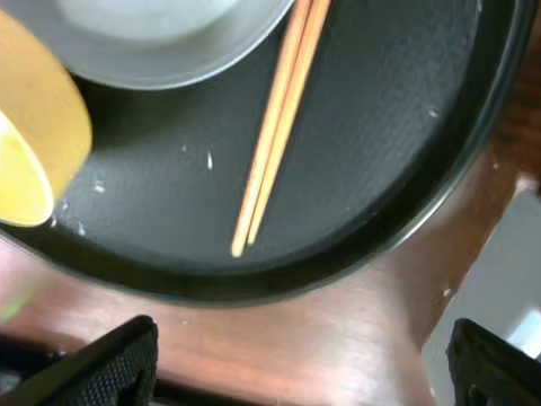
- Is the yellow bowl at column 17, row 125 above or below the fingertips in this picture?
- Above.
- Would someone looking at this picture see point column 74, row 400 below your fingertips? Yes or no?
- Yes.
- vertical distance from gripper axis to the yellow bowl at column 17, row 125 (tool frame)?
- Up: 0.038 meters.
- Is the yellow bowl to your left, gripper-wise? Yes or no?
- Yes.
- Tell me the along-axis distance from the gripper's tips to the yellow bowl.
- About 0.076 meters.
